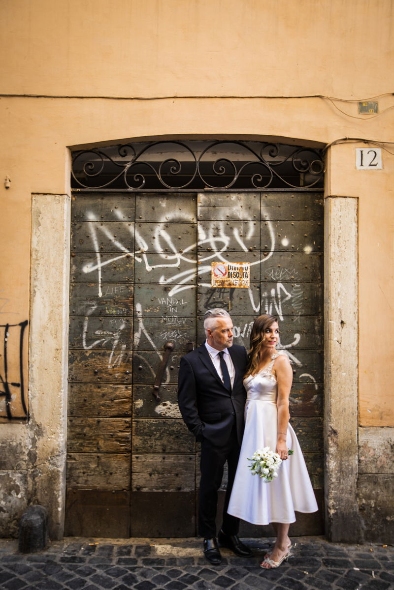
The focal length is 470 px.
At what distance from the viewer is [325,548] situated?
13.4ft

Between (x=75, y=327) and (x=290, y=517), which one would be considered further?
(x=75, y=327)

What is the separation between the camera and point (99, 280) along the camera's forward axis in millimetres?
4531

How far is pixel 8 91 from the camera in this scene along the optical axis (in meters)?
4.40

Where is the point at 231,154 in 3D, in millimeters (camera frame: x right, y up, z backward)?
(350, 1417, -4781)

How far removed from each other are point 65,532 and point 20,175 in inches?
131

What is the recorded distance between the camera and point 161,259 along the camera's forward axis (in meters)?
4.53

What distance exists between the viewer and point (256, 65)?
4.40m

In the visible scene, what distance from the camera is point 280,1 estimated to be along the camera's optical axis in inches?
173

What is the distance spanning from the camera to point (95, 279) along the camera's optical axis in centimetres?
454

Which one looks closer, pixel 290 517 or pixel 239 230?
pixel 290 517

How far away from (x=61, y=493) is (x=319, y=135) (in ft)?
13.3

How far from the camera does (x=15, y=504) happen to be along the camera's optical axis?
13.9 ft

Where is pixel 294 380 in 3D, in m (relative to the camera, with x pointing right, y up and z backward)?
(0.91, -0.80, -4.43)

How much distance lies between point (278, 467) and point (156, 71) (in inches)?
142

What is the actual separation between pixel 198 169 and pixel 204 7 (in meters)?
1.48

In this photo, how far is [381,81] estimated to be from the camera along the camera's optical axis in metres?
4.39

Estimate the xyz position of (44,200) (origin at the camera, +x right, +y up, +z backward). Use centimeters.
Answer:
(-141, 87, -437)

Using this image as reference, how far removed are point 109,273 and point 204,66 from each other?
213cm

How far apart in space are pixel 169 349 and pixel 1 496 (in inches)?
78.2
